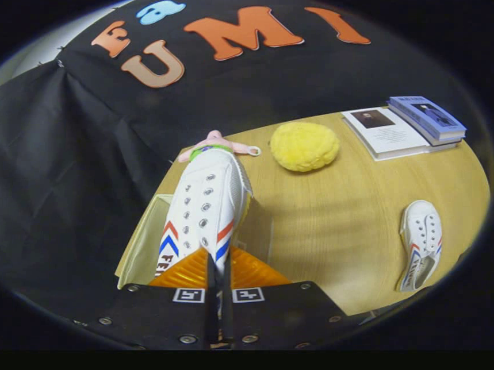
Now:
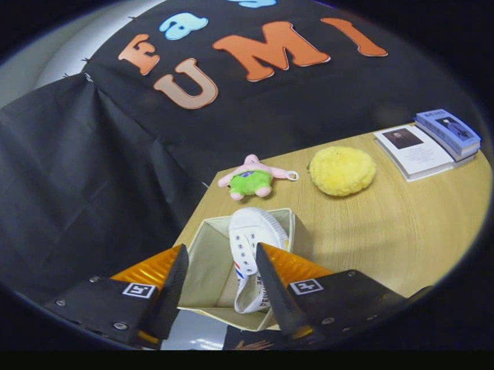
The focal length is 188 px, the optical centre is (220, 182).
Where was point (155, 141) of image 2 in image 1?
[121, 120]
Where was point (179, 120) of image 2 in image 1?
[144, 98]
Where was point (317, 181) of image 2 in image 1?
[277, 156]
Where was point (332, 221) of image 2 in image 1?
[292, 196]
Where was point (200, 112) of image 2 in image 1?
[165, 90]
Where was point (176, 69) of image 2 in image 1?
[145, 50]
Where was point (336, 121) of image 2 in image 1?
[303, 100]
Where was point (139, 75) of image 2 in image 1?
[108, 58]
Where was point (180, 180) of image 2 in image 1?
[146, 159]
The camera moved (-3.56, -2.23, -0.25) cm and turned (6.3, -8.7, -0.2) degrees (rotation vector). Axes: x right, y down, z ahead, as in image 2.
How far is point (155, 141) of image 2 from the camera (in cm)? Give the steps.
Same point in image 1: (121, 120)
Lens distortion: too large to triangulate
Depth ~ 98.7 cm
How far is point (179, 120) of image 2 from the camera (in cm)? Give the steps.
Same point in image 1: (144, 98)
Lens distortion: too large to triangulate
Depth ~ 83.6 cm
